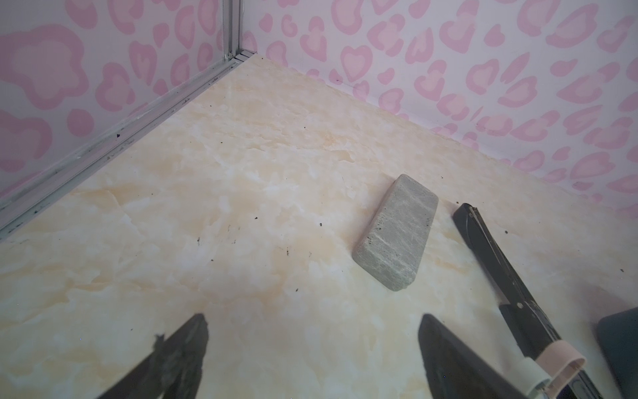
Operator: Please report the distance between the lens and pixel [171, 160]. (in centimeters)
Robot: About 28.4 centimeters.
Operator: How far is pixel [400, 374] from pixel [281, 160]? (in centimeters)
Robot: I get 27.8 centimeters.
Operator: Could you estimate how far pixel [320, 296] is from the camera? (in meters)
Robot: That's 0.234 meters.
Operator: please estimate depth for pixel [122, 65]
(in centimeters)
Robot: 32.9 centimeters, roughly.
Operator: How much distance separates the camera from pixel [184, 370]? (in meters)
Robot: Depth: 0.079 meters.
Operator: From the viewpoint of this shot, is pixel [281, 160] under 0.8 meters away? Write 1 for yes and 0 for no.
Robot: 1
